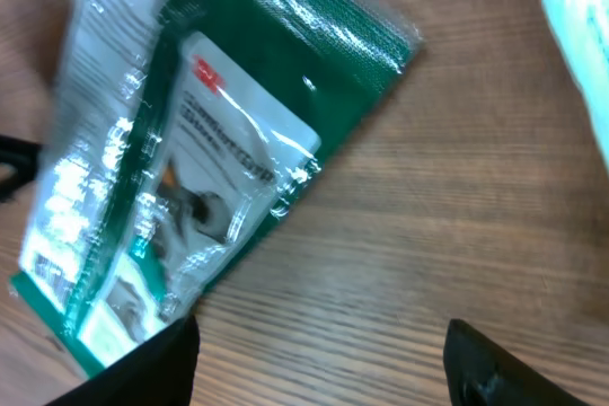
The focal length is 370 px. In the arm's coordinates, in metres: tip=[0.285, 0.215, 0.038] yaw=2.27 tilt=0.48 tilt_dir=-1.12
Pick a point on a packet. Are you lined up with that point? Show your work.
Packet: at (228, 89)
Where the gripper would land: (383, 256)
Gap right in the image: about -0.067 m
Gap up in the image: about 0.060 m
Image right, in the arm's axes = (cos(yaw), sin(yaw)) = (cos(2.27), sin(2.27)) = (-0.644, 0.765)
Image up, in the arm's axes = (-sin(yaw), cos(yaw)) = (-0.765, -0.644)
Move = gap right * image right + gap up * image up = -0.067 * (-0.644, 0.765) + 0.060 * (-0.765, -0.644) = (-0.003, -0.090) m
Goal = tip + move = (0.285, 0.215) + (-0.003, -0.090) = (0.282, 0.125) m
Length of the move = sqrt((-0.003)^2 + (-0.090)^2) = 0.090 m
Lined up (within 0.02 m)? 0.090 >= 0.02, so no
